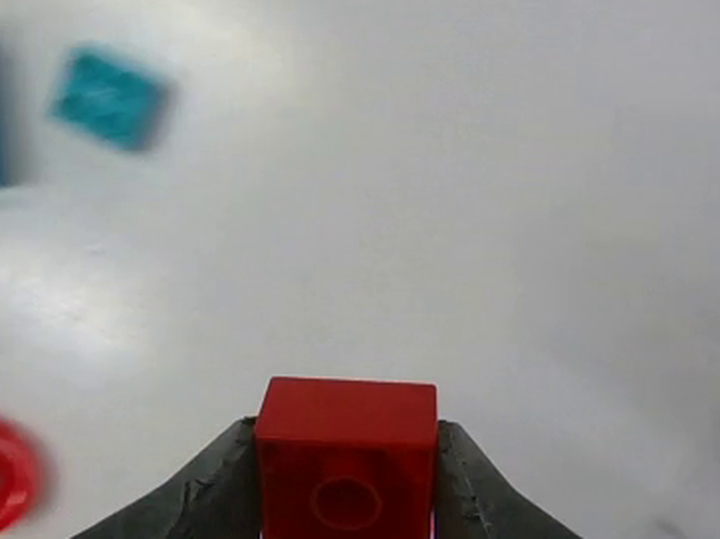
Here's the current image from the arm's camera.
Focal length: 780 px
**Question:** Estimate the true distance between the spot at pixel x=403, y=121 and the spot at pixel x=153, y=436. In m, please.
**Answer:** 0.172

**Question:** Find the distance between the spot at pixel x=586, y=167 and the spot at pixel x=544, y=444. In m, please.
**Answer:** 0.119

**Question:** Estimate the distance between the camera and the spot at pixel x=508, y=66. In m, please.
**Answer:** 0.320

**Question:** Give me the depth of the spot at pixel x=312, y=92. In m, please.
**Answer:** 0.323

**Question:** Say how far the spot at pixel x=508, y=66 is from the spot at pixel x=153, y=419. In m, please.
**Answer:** 0.210

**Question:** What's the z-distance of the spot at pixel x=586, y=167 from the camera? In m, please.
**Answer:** 0.323

